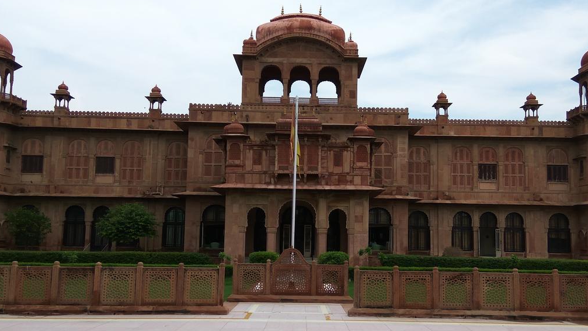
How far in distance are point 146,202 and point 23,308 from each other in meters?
20.7

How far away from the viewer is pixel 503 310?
13.4 metres

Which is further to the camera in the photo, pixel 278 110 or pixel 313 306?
pixel 278 110

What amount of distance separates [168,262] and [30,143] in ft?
49.1

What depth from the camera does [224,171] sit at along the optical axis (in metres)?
29.8

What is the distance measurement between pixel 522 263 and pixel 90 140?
27222 mm

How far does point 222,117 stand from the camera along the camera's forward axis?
32.1 meters

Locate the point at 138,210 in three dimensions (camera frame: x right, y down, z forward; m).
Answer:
(-9.17, 2.66, 30.99)

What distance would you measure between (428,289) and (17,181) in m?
29.7

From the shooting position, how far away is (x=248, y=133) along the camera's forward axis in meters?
31.1

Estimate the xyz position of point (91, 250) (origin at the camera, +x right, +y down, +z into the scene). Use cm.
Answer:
(-1305, 553, 3411)

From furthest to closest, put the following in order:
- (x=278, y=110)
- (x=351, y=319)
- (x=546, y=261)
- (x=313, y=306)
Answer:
(x=278, y=110), (x=546, y=261), (x=313, y=306), (x=351, y=319)

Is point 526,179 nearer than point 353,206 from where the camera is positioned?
No

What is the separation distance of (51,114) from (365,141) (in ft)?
69.6

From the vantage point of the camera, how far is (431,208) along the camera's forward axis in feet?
111

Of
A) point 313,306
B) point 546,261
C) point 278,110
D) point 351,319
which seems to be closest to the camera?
point 351,319

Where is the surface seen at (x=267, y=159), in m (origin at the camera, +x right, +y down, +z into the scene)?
(-1.37, -0.33, 26.84)

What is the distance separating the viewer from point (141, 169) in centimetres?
3455

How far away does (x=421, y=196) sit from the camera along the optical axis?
1330 inches

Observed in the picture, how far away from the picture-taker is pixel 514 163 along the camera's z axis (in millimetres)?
33982

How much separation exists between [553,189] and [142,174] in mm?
27197

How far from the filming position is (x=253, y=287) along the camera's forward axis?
54.1 ft

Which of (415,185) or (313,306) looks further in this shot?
(415,185)
